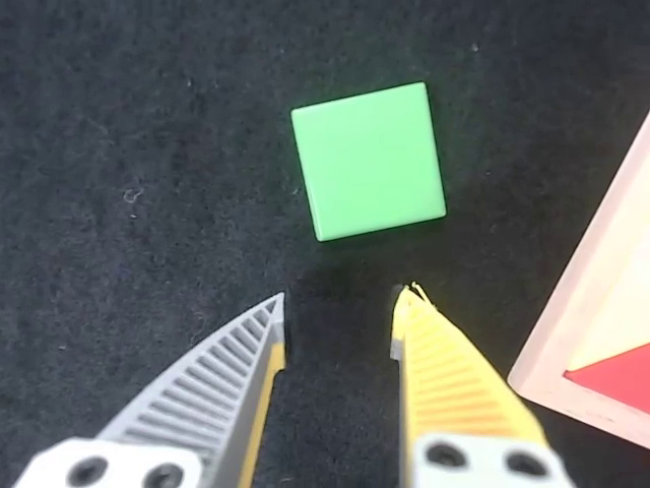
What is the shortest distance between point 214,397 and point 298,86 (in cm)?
8.2

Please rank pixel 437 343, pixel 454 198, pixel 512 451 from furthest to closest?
pixel 454 198 → pixel 437 343 → pixel 512 451

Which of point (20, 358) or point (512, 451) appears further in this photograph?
point (20, 358)

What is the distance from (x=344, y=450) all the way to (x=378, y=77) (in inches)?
4.43

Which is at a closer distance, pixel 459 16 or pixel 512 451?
pixel 512 451

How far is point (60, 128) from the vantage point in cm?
12.7

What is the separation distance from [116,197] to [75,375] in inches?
2.23

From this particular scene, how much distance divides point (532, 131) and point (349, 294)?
6.8 cm

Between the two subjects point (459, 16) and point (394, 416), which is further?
point (394, 416)

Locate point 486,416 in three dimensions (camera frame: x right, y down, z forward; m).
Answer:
(0.031, 0.032, 0.084)

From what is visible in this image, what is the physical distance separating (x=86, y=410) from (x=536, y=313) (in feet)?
0.46

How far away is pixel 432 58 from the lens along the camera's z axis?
0.12 meters

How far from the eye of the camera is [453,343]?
105 millimetres

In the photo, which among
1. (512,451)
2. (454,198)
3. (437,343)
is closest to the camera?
(512,451)

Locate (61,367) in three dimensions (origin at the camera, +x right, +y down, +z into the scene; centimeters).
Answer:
(-7.7, 3.9, 14.1)

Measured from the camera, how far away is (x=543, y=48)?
0.407ft

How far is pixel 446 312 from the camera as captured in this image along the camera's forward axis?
0.14 meters

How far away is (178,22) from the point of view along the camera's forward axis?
4.82 inches

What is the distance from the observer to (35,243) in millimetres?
133

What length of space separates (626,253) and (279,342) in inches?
3.90

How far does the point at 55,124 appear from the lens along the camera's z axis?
0.417 feet

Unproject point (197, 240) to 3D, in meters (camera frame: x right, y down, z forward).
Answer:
(-0.034, 0.001, 0.133)

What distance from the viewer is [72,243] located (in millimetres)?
133
